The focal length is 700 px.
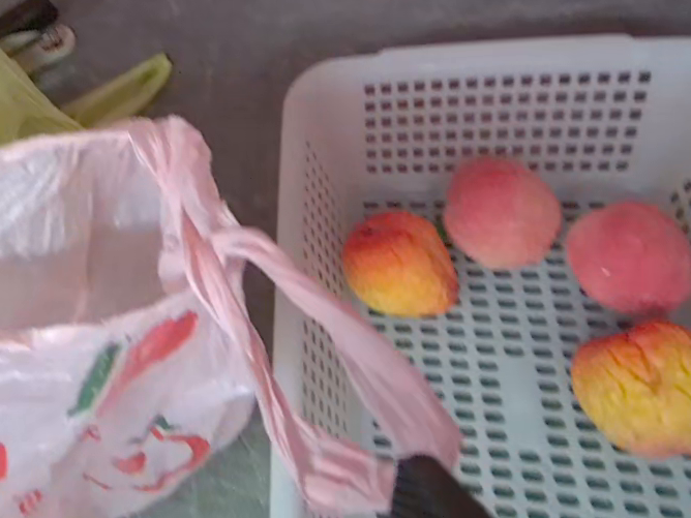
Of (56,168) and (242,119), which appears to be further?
(242,119)

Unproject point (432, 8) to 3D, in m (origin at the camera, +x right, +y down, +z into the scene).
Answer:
(0.073, -0.202, 0.629)

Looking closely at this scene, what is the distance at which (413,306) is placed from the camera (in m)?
0.475

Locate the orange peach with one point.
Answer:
(400, 265)

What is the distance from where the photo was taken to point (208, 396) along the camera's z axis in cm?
32.7

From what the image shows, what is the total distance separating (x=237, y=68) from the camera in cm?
61.0

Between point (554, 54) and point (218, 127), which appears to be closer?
point (554, 54)

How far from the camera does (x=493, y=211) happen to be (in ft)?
1.570

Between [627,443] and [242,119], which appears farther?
[242,119]

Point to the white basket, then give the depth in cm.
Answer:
(533, 58), 47.6 cm

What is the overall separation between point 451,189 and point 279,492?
0.217 metres

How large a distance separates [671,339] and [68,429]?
1.048 ft

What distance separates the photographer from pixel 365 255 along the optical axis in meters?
0.468

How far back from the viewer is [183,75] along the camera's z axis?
1.998 ft

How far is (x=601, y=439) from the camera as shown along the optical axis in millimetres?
489

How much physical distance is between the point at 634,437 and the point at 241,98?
0.338 m

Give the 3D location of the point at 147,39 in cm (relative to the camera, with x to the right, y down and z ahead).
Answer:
(-18.2, -19.1, 62.7)

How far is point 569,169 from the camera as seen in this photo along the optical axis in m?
0.542
